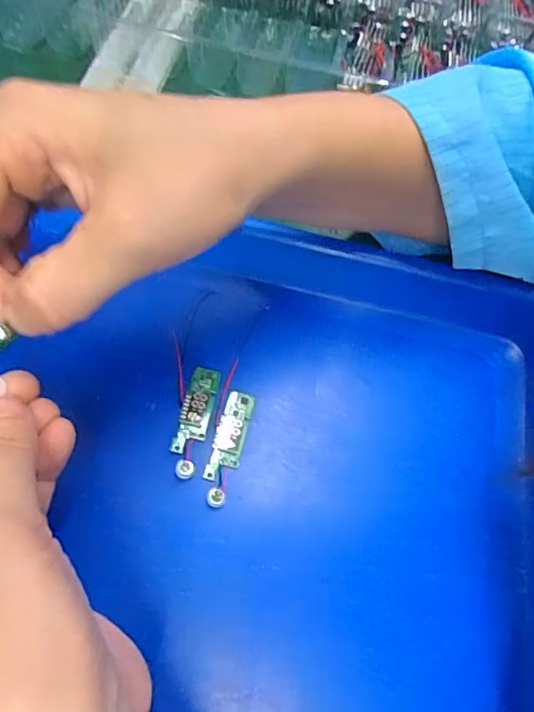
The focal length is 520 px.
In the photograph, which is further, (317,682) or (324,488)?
(324,488)

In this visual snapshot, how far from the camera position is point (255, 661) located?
22.7cm

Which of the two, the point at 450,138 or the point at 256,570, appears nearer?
the point at 450,138

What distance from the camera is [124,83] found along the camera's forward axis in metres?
0.345

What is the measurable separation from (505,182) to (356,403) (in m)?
0.128

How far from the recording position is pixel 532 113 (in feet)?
0.746

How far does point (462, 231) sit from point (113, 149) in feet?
0.482

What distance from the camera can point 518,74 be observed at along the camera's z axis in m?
0.235

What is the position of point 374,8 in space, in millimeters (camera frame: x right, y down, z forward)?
(77, -247, 371)

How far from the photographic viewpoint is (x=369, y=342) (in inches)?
11.02

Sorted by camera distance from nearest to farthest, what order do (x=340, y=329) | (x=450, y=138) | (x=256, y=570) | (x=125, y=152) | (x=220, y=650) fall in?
(x=125, y=152) → (x=450, y=138) → (x=220, y=650) → (x=256, y=570) → (x=340, y=329)

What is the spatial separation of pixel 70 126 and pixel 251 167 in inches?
2.09

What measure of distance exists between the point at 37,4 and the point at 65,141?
26.8 cm

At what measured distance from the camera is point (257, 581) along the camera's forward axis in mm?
252

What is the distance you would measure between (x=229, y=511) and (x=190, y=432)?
6.0 cm

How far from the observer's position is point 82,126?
0.148m

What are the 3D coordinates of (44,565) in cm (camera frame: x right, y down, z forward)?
(-5.3, 5.0, 12.3)

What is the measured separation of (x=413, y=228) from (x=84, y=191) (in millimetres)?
157

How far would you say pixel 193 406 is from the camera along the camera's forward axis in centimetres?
23.7

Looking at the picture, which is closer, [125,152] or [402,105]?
[125,152]

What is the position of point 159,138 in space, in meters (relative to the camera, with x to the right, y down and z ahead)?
(-0.030, -0.062, 0.149)

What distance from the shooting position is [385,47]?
0.354 meters

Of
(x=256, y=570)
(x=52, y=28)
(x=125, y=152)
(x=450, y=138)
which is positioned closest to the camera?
(x=125, y=152)
